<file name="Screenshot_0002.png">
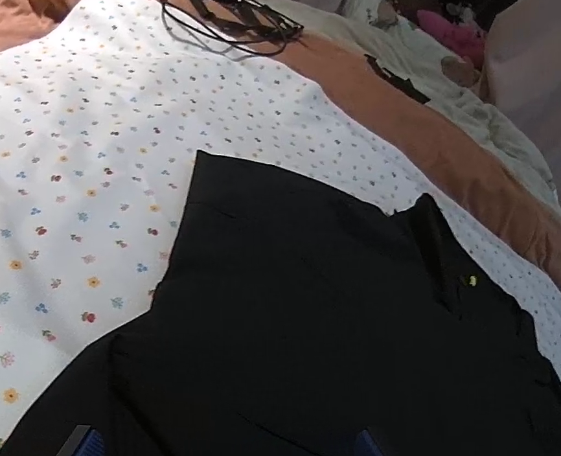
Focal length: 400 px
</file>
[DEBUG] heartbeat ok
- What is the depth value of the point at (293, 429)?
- 18.1 cm, roughly.
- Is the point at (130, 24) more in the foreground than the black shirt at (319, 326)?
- No
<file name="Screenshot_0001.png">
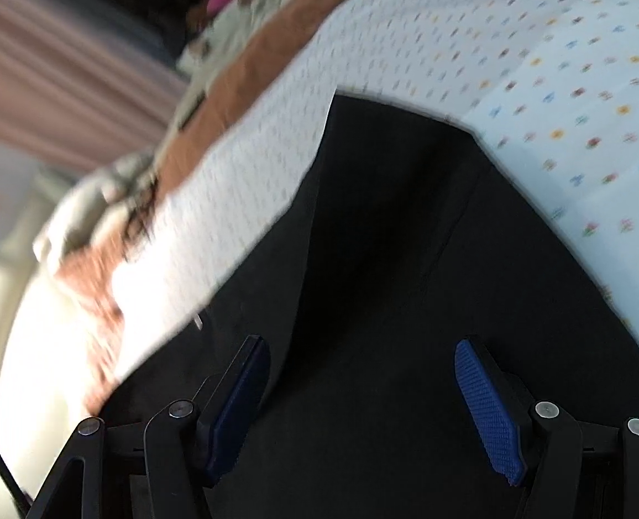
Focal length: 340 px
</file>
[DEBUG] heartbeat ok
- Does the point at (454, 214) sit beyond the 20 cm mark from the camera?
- No
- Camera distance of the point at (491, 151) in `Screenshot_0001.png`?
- It's 18.3 cm away.
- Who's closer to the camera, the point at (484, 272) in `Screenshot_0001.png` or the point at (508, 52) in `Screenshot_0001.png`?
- Closer: the point at (484, 272) in `Screenshot_0001.png`
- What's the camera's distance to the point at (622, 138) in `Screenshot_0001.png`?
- Its depth is about 11.6 cm.
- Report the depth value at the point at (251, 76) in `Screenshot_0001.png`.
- About 57.8 cm.
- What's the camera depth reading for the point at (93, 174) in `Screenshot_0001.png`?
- Somewhere near 144.7 cm.
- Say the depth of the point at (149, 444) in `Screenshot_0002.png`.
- Maybe 14.2 cm.
